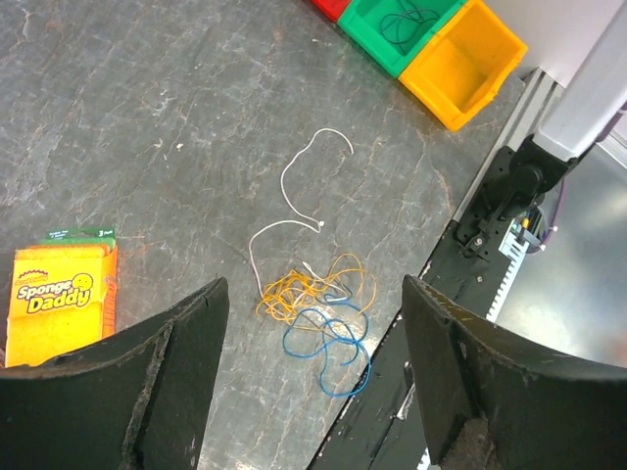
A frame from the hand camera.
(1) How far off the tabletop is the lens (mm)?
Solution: 464
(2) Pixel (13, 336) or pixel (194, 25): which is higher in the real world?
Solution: pixel (13, 336)
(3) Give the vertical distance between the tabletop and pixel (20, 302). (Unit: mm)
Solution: 68
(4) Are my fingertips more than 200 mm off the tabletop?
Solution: Yes
